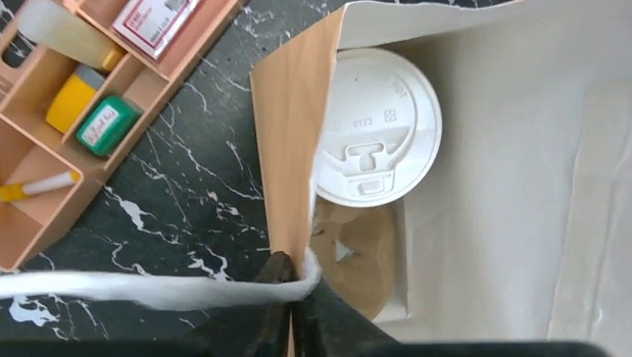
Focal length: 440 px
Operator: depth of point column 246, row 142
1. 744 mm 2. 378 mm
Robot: 2
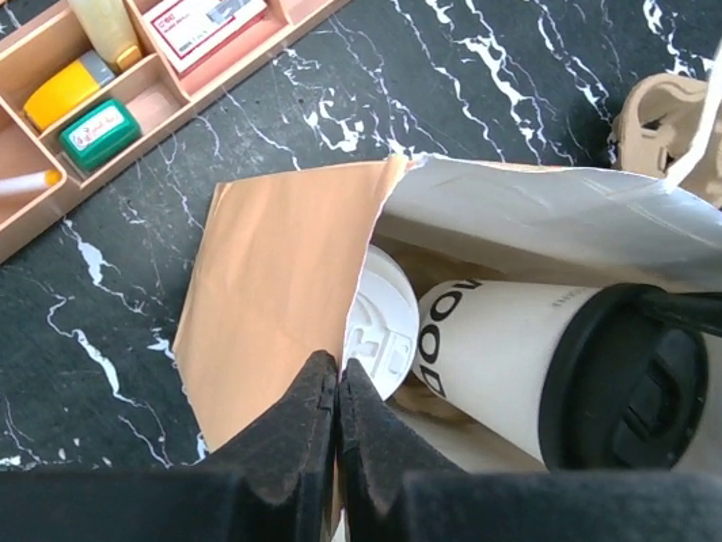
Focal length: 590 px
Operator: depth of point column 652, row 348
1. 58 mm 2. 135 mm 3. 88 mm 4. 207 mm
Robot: 4
